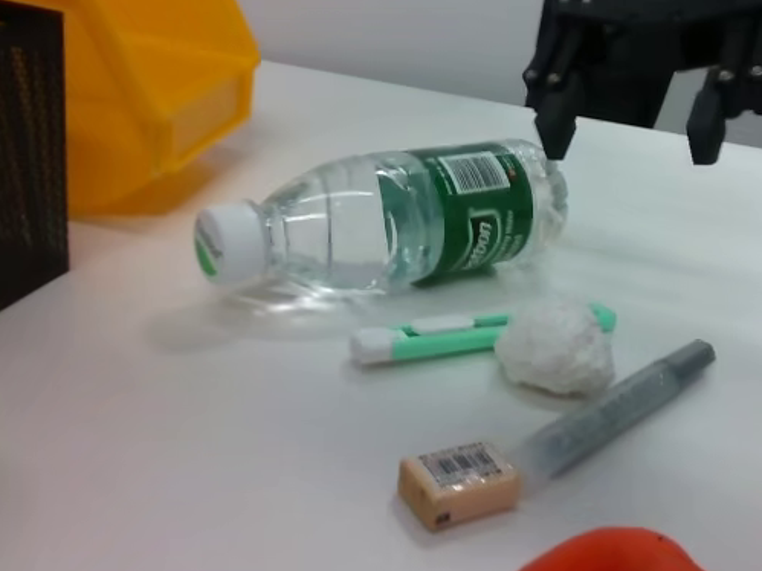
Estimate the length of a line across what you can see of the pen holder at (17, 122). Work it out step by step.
Real span ≈ 11.3 cm
Edge pixels: (18, 5), (18, 298)
Span in the image = 298 − 5 = 293 px
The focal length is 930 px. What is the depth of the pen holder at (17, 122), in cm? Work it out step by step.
Depth = focal length × real span ÷ span in the image = 930 × 11.3 ÷ 293 = 35.9 cm
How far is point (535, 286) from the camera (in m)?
0.447
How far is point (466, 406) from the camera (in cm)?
34.2
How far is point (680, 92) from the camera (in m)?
2.465
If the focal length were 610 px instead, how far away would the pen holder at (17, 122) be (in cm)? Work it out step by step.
Depth = focal length × real span ÷ span in the image = 610 × 11.3 ÷ 293 = 23.5 cm
